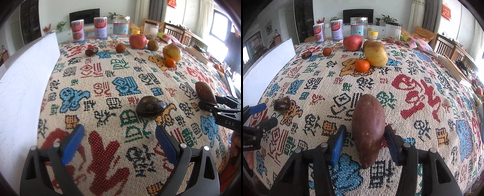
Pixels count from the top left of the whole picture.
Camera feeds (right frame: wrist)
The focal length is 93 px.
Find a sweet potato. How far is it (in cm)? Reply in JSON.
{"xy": [368, 128], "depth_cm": 8.8}
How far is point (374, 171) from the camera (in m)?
0.090
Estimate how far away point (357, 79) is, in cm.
18.7
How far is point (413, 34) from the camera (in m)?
1.470
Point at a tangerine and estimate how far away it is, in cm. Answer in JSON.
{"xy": [362, 65], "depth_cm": 18.8}
